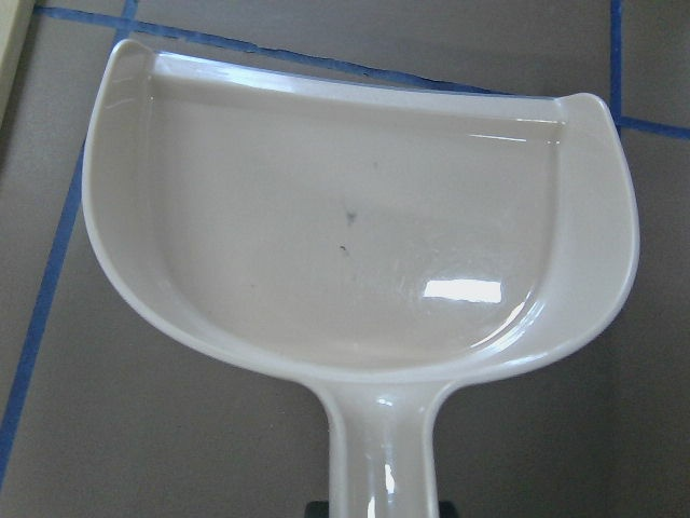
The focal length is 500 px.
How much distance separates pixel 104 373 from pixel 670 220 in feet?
1.406

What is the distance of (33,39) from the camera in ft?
1.217

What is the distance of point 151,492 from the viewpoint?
31.3 cm

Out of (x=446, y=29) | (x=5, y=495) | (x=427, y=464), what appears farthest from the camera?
(x=446, y=29)

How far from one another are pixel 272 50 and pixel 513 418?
0.325m

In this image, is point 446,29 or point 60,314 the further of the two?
point 446,29

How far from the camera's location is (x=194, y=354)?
33.3 cm

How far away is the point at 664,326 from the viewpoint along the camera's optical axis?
37.2 cm

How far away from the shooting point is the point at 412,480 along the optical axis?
0.485 ft

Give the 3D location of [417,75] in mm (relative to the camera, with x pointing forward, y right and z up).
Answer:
(397, 57, 148)

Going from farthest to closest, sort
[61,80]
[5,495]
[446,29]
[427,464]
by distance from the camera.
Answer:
[446,29], [61,80], [5,495], [427,464]

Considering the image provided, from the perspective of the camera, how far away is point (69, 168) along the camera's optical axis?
0.352 meters

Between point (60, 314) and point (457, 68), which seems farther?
point (457, 68)

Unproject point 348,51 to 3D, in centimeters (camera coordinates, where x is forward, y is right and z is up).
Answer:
(39.6, 0.3, 16.6)

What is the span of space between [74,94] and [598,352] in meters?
0.424

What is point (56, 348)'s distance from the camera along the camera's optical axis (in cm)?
32.6

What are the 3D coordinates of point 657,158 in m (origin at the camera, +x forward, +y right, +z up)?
(0.403, 0.251, 0.084)

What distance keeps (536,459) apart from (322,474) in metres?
0.146

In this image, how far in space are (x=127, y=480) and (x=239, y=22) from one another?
1.109ft

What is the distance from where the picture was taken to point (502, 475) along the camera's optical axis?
0.337m

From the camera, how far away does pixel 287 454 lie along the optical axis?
12.82 inches

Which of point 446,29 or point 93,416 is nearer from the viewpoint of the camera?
point 93,416

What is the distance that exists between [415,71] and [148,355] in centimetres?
29.0
